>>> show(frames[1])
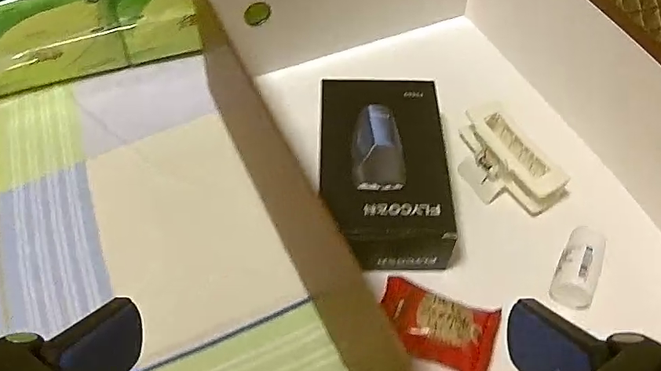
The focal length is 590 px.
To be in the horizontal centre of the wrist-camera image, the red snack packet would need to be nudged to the left.
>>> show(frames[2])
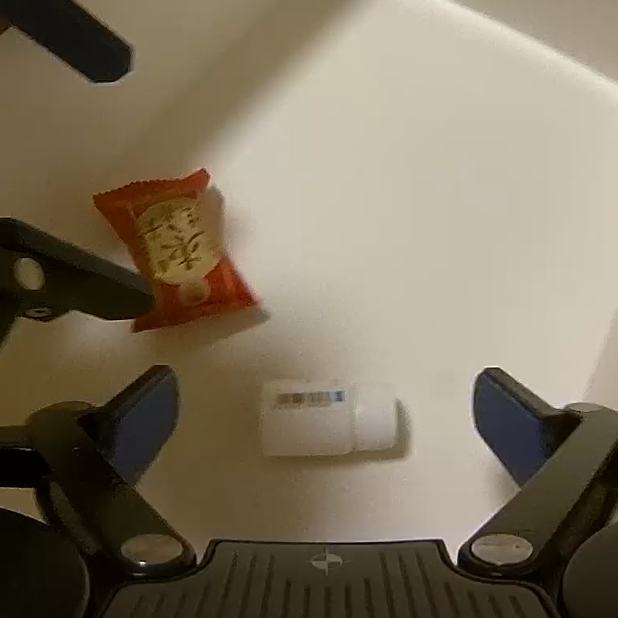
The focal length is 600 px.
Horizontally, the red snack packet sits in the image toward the left.
